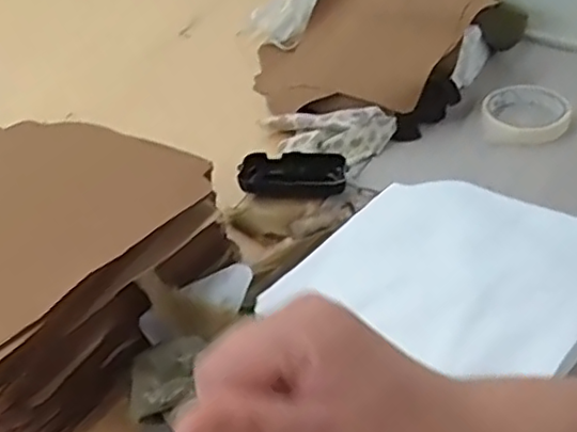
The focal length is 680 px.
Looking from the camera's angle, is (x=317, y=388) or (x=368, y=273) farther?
(x=368, y=273)

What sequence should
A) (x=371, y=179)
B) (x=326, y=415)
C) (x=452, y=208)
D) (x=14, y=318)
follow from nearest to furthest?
1. (x=326, y=415)
2. (x=14, y=318)
3. (x=452, y=208)
4. (x=371, y=179)

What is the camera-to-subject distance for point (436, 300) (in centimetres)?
47.0

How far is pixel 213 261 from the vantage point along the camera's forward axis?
0.60 m

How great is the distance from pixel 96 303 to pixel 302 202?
270mm

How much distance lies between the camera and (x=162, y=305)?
1.758 feet

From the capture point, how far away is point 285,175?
702 mm

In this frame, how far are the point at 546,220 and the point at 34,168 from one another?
44.5cm

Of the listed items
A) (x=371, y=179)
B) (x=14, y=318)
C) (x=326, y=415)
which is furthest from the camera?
(x=371, y=179)

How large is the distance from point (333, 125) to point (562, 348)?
0.38 meters

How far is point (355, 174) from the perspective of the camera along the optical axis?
2.336 feet

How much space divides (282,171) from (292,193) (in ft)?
0.10

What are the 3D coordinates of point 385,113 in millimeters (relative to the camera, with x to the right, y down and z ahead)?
(104, -111, 734)

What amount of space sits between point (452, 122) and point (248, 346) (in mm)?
582

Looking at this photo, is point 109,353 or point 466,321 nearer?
point 466,321

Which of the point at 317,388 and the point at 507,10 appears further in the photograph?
the point at 507,10

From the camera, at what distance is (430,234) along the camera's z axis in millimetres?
535

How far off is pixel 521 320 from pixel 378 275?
0.10 meters

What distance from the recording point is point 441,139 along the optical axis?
2.477ft

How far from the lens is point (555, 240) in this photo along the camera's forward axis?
1.754 feet

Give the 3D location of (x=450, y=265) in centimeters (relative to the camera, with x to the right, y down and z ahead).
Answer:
(11.9, 3.6, 50.1)

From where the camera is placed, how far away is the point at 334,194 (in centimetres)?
68.3

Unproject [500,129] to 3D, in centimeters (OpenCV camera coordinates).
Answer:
(22.6, -9.2, 72.7)
